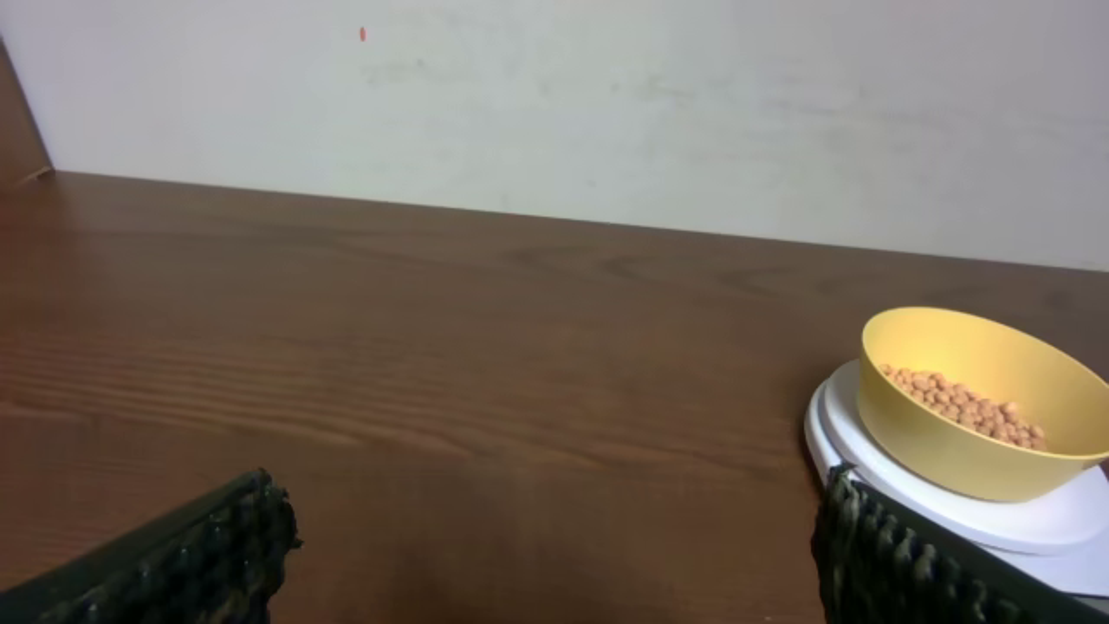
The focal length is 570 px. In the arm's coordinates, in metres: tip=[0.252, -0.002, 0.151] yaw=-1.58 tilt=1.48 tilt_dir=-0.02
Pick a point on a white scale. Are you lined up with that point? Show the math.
White scale: pixel (1045, 534)
Going straight down, the gripper lands: below the picture
Gap right in the picture ≈ 0.242 m
Gap up in the picture ≈ 0.106 m
Picture right, in the arm's axes = (cos(yaw), sin(yaw)) = (cos(-1.58), sin(-1.58)) = (-0.009, -1.000)
Picture up, in the arm's axes = (-sin(yaw), cos(yaw)) = (1.000, -0.009)
Move = gap right × picture right + gap up × picture up = 0.242 × (-0.009, -1.000) + 0.106 × (1.000, -0.009) = (0.104, -0.243) m
Goal = tip + move = (0.252, -0.002) + (0.104, -0.243) = (0.356, -0.245) m
Distance to move = √(0.104² + (-0.243)²) = 0.264 m
Lined up (within 0.02 m)? 0.264 ≥ 0.02, so no
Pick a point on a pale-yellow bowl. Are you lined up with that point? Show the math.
Pale-yellow bowl: pixel (1011, 366)
Going straight down, the gripper lands: below the picture
Gap right in the picture ≈ 0.268 m
Gap up in the picture ≈ 0.193 m
Picture right, in the arm's axes = (cos(yaw), sin(yaw)) = (cos(-1.58), sin(-1.58)) = (-0.009, -1.000)
Picture up, in the arm's axes = (-sin(yaw), cos(yaw)) = (1.000, -0.009)
Move = gap right × picture right + gap up × picture up = 0.268 × (-0.009, -1.000) + 0.193 × (1.000, -0.009) = (0.191, -0.270) m
Goal = tip + move = (0.252, -0.002) + (0.191, -0.270) = (0.443, -0.272) m
Distance to move = √(0.191² + (-0.270)²) = 0.331 m
Lined up (within 0.02 m)? 0.331 ≥ 0.02, so no
